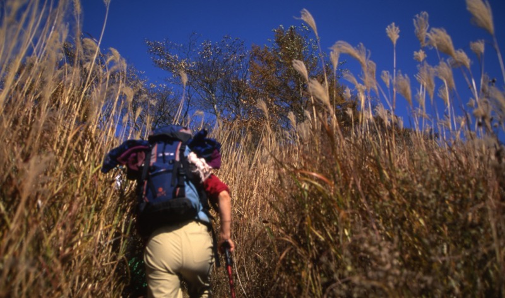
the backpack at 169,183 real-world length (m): 0.5
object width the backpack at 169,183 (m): 0.4
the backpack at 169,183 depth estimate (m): 1.9
